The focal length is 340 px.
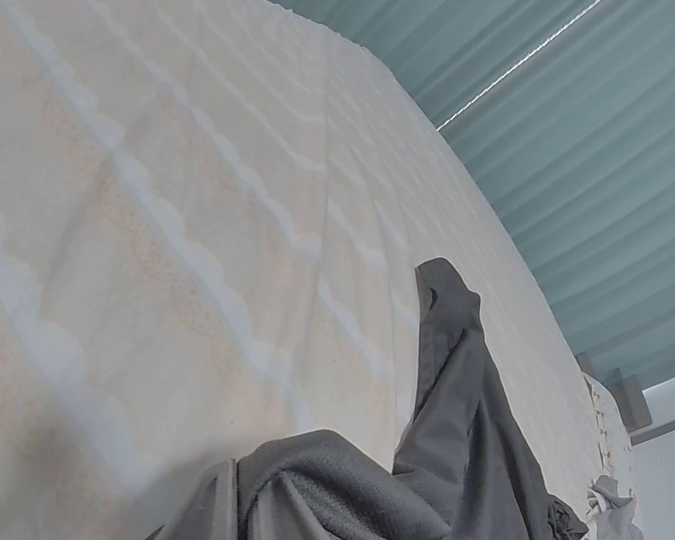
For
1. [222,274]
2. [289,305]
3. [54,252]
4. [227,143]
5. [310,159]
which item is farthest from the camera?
[310,159]

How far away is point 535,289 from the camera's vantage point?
1132 millimetres

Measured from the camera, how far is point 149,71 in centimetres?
18.7

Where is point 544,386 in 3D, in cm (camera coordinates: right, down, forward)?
(39.5, 20.5, 60.5)

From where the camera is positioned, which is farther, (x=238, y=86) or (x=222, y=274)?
(x=238, y=86)

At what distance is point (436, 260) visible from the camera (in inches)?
13.78

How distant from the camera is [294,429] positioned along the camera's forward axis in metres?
0.144

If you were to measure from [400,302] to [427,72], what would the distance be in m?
1.536

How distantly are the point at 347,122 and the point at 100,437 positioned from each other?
42.9 centimetres

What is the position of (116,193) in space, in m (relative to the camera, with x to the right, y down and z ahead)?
(-0.096, -0.036, 0.130)

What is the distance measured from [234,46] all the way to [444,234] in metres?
0.351

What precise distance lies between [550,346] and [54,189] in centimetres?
106.9

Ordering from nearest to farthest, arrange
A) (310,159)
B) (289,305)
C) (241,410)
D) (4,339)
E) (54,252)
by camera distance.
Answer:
(4,339)
(54,252)
(241,410)
(289,305)
(310,159)

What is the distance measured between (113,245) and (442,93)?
1.666 meters

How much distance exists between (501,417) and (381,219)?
222 mm

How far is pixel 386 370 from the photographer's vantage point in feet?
0.716

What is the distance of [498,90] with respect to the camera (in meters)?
1.393

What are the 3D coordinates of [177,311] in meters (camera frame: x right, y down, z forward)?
(-0.064, 0.017, 0.128)

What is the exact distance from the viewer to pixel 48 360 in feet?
0.268

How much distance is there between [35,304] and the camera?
0.086m

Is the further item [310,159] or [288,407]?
[310,159]

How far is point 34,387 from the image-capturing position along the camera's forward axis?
0.075m

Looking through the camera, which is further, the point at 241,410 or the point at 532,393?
the point at 532,393
